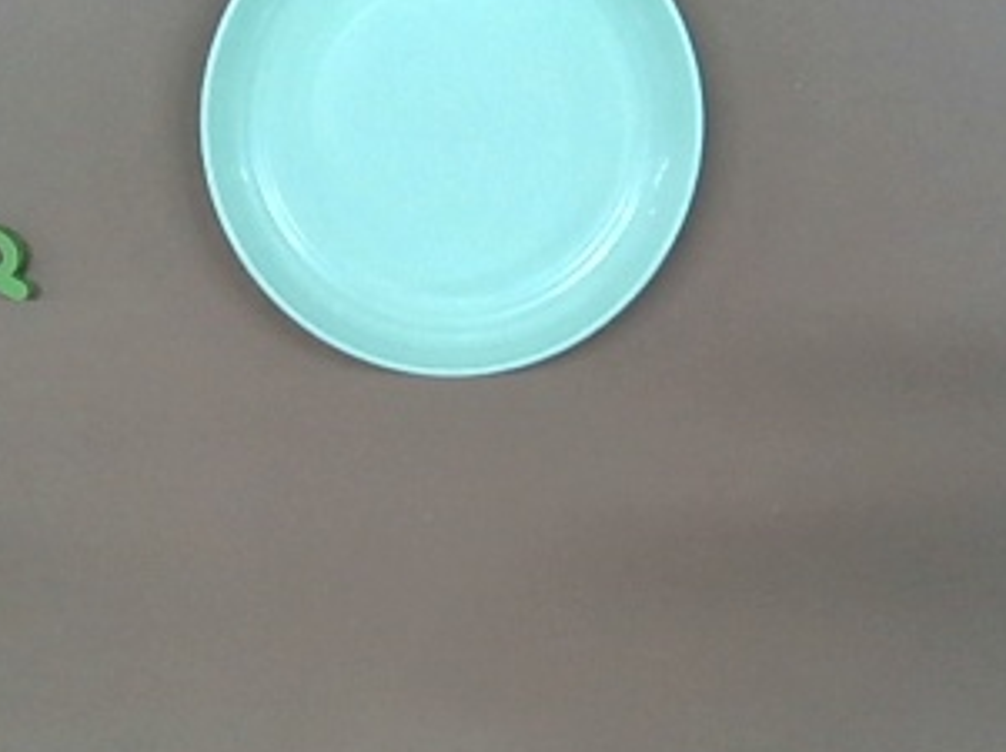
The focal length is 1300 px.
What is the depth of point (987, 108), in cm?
53.7
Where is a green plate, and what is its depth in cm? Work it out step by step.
Position in the image: (452, 125)
Edges: (202, 121), (706, 121)
Size in the image = 706 - 202 = 504 px
Actual size: about 20.0 cm
Depth = focal length * actual size / size in the image = 1300 * 20.0 / 504 = 51.6 cm
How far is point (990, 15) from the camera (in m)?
0.527
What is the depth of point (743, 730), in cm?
61.1
